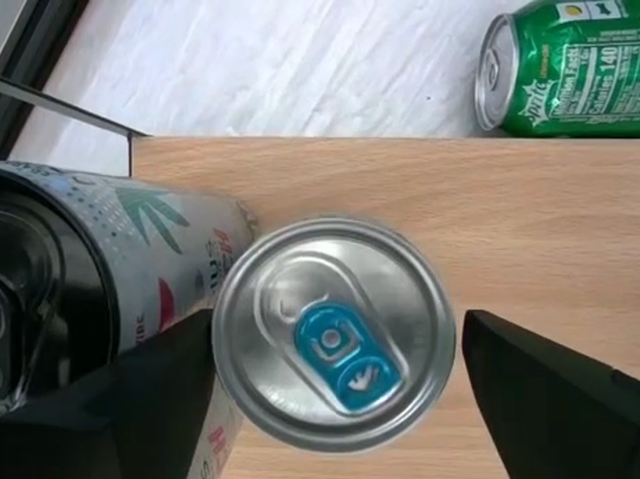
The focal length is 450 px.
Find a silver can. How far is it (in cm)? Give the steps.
Position in the image: (333, 325)
Edges: (214, 334), (454, 334)
Apparent size = 454 - 214 = 240 px
Physical size ≈ 5.1 cm
Distance = focal length * physical size / apparent size = 450 * 5.1 / 240 = 9.6 cm
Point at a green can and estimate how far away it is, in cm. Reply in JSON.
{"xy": [600, 68], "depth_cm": 18.7}
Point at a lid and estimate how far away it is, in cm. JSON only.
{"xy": [497, 63], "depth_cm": 21.4}
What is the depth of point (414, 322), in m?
0.10
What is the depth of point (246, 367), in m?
0.10
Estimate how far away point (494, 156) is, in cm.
21.4
